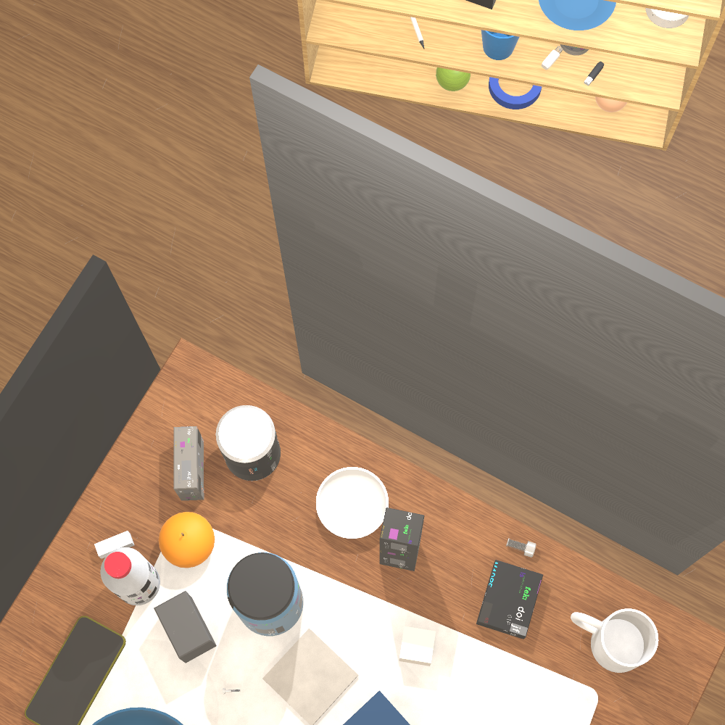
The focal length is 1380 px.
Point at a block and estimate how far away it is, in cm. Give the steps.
Position in the image: (185, 627)
Edge pixels: (170, 599), (199, 655)
Apparent span = sqrt((199 - 170)**2 + (655 - 599)**2) = 63 px
True span ~ 7.8 cm
Distance = focal length * true span / apparent span = 1380 * 7.8 / 63 = 170.9 cm
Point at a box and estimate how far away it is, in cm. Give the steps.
Position in the image: (400, 539)
Edge pixels: (380, 535), (419, 543)
Apparent span = sqrt((419 - 380)**2 + (543 - 535)**2) = 40 px
True span ~ 4.6 cm
Distance = focal length * true span / apparent span = 1380 * 4.6 / 40 = 158.7 cm
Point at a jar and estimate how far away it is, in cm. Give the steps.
Position in the image: (265, 594)
Edge pixels: (233, 610), (296, 578)
Apparent span = sqrt((296 - 233)**2 + (610 - 578)**2) = 71 px
True span ~ 8.1 cm
Distance = focal length * true span / apparent span = 1380 * 8.1 / 71 = 157.4 cm
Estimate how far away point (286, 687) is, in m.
1.716
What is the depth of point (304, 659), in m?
1.726
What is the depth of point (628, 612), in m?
1.684
